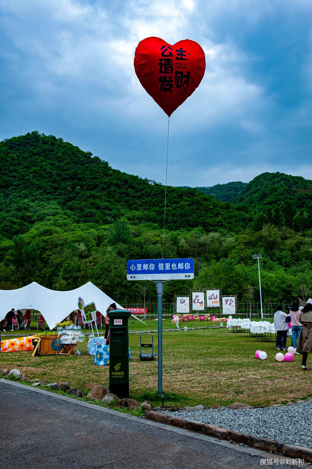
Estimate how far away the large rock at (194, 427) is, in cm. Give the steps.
Edge pixels: (184, 422), (205, 426)
True span ≈ 24.4 cm
Apparent span = sqrt((205 - 184)^2 + (426 - 422)^2) = 21 px
Focal length ≈ 370 px
Depth = focal length * true span / apparent span = 370 * 24.4 / 21 = 429.9 cm
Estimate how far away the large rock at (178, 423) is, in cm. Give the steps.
Edge pixels: (169, 420), (184, 423)
True span ≈ 18.8 cm
Apparent span = sqrt((184 - 169)^2 + (423 - 420)^2) = 15 px
Depth = focal length * true span / apparent span = 370 * 18.8 / 15 = 463.7 cm
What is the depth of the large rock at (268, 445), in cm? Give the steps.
Edge pixels: (250, 441), (282, 448)
True span ≈ 32.8 cm
Apparent span = sqrt((282 - 250)^2 + (448 - 441)^2) = 33 px
Depth = focal length * true span / apparent span = 370 * 32.8 / 33 = 367.8 cm
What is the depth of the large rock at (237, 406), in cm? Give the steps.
Edge pixels: (226, 407), (250, 406)
True span ≈ 34.2 cm
Apparent span = sqrt((250 - 226)^2 + (407 - 406)^2) = 24 px
Depth = focal length * true span / apparent span = 370 * 34.2 / 24 = 527.3 cm
